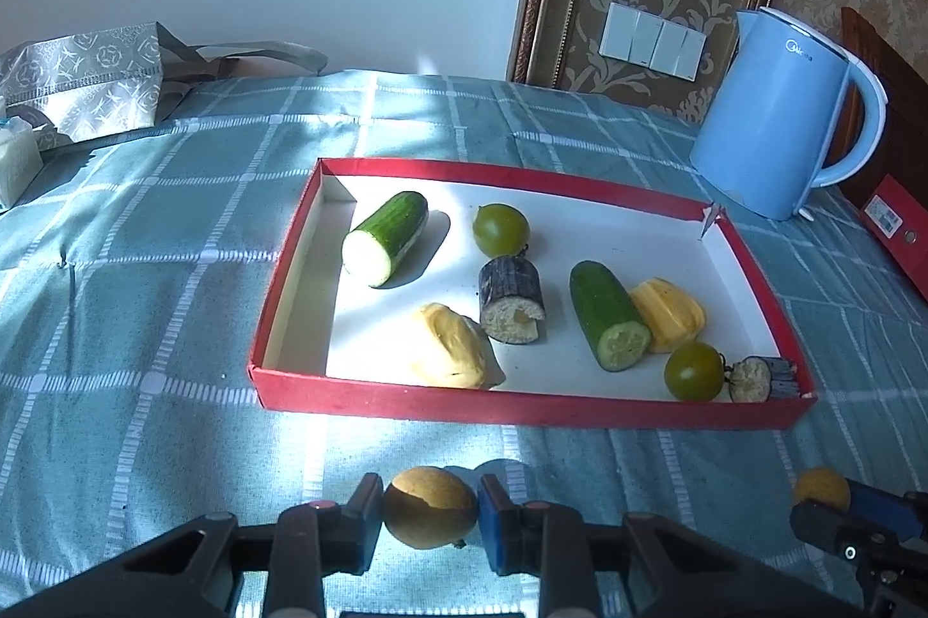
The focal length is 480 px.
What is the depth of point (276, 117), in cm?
40.7
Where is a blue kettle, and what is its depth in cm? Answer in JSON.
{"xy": [769, 125], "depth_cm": 36.3}
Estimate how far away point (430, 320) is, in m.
0.22
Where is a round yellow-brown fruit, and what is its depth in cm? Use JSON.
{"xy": [428, 505], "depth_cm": 13.7}
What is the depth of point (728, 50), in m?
0.53
